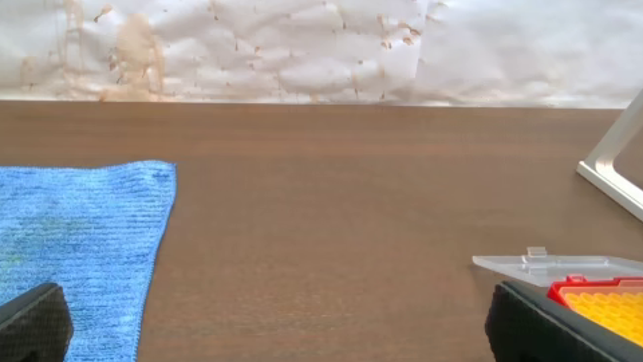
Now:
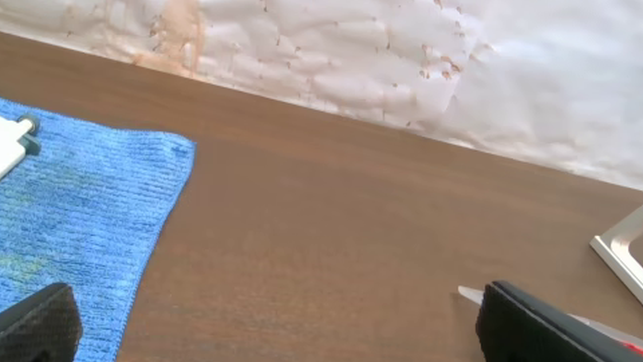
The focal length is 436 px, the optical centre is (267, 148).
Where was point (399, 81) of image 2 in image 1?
[363, 57]
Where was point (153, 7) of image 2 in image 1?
[106, 41]
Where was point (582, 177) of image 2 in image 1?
[562, 109]
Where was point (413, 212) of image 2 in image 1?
[401, 182]
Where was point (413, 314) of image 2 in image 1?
[417, 282]
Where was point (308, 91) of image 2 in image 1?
[278, 88]
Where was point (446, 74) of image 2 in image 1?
[407, 40]
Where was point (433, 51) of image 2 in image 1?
[389, 21]
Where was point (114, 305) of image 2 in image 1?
[121, 341]
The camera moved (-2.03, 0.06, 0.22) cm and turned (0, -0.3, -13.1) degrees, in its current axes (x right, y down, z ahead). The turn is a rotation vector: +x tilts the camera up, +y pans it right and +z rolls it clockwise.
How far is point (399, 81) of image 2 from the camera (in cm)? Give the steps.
In image 1: (363, 57)
Lens distortion: small
Corrected for the turn = (363, 57) rotated by (0, 0.3, 13.1) degrees = (384, 81)
Parallax in x = 384 - 399 = -15 px
Pixels from centre = 384 - 267 = 117 px
Depth = (focal length * move right - pixels from centre * move ahead) / parallax = (436 * (-2.03) - 117 * 0.22) / (-15) = (-885.08 - 25.74) / (-15) = -910.82 / (-15) = 60.7 cm
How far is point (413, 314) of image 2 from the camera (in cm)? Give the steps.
In image 1: (417, 282)
Lens distortion: small
Corrected for the turn = (417, 282) rotated by (0, 0.3, 13.1) degrees = (385, 313)
Parallax in x = 385 - 413 = -28 px
Pixels from centre = 385 - 267 = 118 px
Depth = (focal length * move right - pixels from centre * move ahead) / parallax = (436 * (-2.03) - 118 * 0.22) / (-28) = (-885.08 - 25.96) / (-28) = -911.04 / (-28) = 32.5 cm
